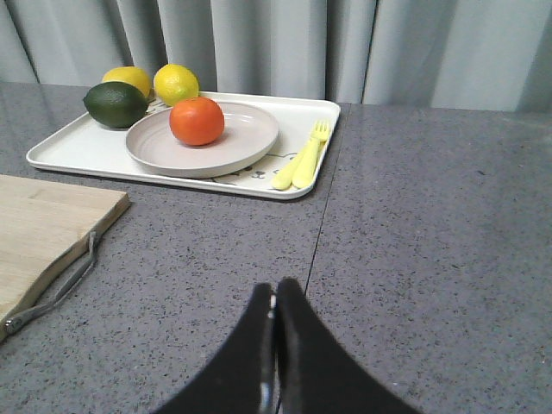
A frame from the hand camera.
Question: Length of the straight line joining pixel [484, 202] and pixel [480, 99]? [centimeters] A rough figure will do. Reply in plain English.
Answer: distance from pixel [484, 202] to pixel [480, 99] is roughly 27 cm

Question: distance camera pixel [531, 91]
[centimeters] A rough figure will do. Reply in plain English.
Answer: From the lens, pixel [531, 91] is about 63 cm away.

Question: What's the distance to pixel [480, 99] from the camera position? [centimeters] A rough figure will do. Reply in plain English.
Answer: In this image, the depth of pixel [480, 99] is roughly 65 cm.

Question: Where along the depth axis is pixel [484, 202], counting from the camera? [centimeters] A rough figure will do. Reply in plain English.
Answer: The range from the camera to pixel [484, 202] is 45 cm.

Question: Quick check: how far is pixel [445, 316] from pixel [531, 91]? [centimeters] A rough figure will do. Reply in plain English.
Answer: A straight line from pixel [445, 316] to pixel [531, 91] would be 46 cm long.

